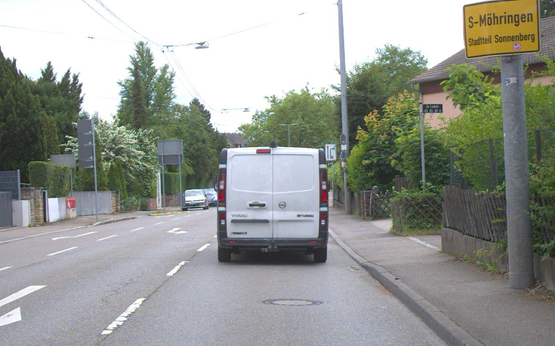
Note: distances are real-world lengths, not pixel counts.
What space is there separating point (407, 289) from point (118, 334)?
172 inches

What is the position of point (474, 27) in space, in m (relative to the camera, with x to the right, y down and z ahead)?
(2.17, -1.59, 12.63)

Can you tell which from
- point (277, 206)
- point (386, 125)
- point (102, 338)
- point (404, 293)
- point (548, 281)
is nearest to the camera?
point (102, 338)

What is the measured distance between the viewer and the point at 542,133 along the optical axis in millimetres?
14143

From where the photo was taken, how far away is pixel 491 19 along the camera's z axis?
12430 mm

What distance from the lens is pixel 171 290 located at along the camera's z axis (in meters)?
14.4

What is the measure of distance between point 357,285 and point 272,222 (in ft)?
10.6

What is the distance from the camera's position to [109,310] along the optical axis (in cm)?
1227

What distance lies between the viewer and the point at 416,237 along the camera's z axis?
979 inches

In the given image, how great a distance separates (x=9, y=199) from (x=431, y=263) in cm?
2461

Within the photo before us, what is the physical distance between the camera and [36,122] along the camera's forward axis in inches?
1886

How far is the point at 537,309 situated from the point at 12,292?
6.73 meters

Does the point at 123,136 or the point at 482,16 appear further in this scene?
the point at 123,136

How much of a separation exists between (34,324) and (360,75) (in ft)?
119

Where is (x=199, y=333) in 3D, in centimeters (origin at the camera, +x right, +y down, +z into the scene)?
(-72, 148, 1060)

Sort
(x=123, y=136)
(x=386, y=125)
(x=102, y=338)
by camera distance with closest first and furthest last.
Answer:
(x=102, y=338) → (x=386, y=125) → (x=123, y=136)

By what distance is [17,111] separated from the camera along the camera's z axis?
4772 centimetres

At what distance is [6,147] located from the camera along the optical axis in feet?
159

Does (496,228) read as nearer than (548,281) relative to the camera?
No

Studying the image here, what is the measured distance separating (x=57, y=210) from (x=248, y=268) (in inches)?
1102

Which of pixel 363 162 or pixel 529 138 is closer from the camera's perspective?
pixel 529 138

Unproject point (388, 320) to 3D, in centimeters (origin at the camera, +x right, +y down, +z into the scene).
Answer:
(112, 148, 1156)

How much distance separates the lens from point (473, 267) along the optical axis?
15.8m
